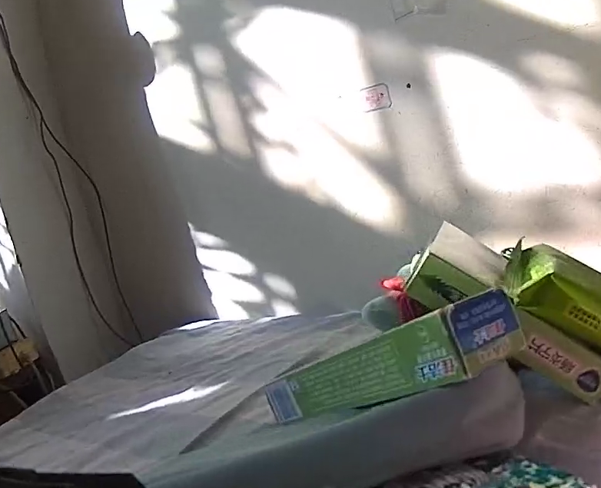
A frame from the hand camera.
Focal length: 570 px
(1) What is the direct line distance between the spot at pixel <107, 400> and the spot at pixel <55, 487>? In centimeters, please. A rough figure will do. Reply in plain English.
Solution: approx 43 cm
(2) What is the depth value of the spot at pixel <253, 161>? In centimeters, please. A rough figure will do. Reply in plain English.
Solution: The depth is 67 cm.
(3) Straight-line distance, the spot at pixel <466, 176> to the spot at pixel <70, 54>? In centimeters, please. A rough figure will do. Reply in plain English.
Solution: Roughly 67 cm in a straight line.
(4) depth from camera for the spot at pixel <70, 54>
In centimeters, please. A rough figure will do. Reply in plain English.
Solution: That's 84 cm.
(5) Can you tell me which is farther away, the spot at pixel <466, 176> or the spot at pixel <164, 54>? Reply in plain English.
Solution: The spot at pixel <164, 54>.
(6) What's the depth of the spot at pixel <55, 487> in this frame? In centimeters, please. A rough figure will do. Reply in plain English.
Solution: The depth is 17 cm.
